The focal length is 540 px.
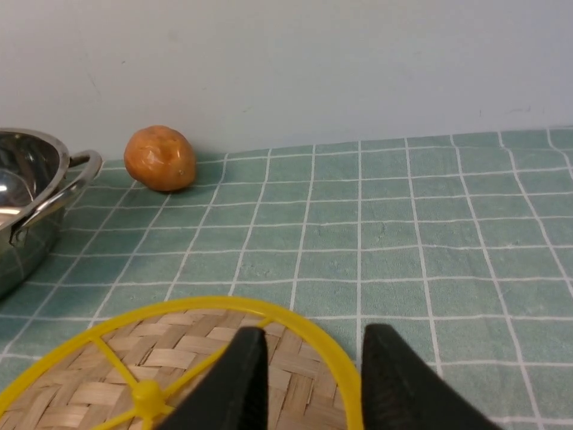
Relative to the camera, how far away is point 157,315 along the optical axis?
355 millimetres

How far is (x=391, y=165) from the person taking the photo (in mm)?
509

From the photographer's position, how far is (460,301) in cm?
34.2

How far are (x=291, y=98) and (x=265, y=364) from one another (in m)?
0.456

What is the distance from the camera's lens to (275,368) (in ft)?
0.978

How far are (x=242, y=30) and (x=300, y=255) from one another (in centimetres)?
22.8

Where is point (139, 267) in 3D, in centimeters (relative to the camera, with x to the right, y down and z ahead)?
(-11.5, 4.1, 42.7)

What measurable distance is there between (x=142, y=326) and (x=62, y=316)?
0.078 m

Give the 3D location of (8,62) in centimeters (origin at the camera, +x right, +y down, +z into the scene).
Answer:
(-28.1, -15.4, 55.6)

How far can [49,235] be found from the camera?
0.452 metres

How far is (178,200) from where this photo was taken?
514 millimetres

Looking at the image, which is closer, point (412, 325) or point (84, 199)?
point (412, 325)

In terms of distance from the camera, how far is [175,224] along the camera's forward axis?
0.477 metres

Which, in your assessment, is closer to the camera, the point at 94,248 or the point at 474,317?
the point at 474,317

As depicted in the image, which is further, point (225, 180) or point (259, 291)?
point (225, 180)

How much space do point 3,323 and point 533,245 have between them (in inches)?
14.84

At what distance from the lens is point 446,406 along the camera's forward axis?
8.1 centimetres

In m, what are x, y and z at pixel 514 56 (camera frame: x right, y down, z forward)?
(0.205, -0.142, 0.489)

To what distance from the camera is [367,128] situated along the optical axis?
21.55 inches

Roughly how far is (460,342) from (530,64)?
300mm

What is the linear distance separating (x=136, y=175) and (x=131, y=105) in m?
0.094
